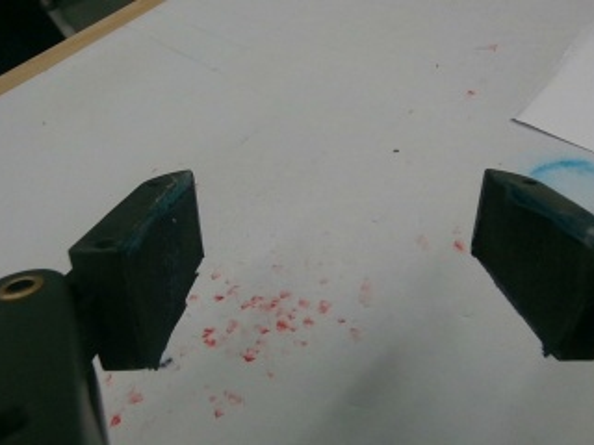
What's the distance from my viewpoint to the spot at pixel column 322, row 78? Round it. About 25 cm.
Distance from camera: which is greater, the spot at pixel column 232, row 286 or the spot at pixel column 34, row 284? The spot at pixel column 232, row 286.
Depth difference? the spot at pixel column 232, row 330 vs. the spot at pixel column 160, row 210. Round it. About 7 cm.
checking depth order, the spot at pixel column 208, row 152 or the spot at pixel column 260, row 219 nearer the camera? The spot at pixel column 260, row 219.
